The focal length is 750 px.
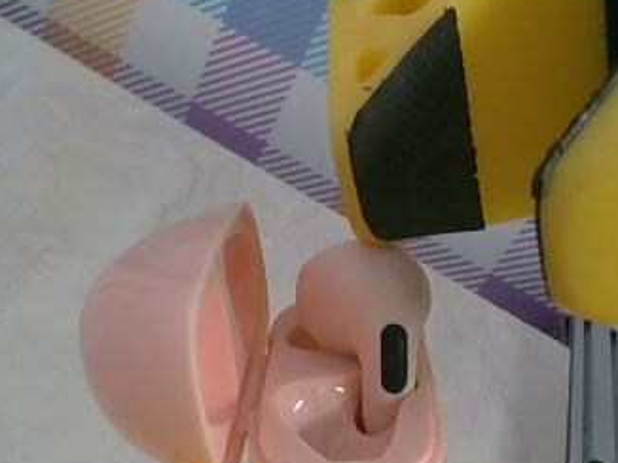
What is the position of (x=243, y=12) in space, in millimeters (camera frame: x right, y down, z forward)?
(-62, -208, 717)

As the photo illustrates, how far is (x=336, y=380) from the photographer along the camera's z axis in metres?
0.085

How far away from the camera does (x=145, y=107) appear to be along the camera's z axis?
0.692 meters

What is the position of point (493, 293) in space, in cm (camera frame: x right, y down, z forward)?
(18.9, 6.3, 74.9)

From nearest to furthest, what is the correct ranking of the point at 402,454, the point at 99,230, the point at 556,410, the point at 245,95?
the point at 402,454 < the point at 99,230 < the point at 556,410 < the point at 245,95

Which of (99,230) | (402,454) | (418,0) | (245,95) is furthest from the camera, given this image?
(245,95)

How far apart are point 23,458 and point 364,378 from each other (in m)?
0.338

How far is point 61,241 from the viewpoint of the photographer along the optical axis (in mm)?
508

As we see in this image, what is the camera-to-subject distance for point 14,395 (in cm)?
39.8

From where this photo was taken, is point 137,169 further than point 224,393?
Yes

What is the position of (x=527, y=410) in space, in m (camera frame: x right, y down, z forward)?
(0.171, 0.140, 0.568)

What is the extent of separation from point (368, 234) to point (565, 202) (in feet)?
0.096

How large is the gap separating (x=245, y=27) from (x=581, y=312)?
69.2 centimetres

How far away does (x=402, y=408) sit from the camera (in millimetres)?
81

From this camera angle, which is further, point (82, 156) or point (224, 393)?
point (82, 156)

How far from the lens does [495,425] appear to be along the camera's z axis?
1.766 feet

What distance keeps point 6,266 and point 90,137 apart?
0.178 metres

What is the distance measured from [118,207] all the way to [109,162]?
0.188 ft

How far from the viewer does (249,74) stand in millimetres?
742

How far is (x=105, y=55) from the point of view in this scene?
2.579ft

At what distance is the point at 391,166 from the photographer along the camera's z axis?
84 millimetres

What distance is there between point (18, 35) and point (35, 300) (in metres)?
0.344

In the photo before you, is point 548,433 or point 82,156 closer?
point 548,433
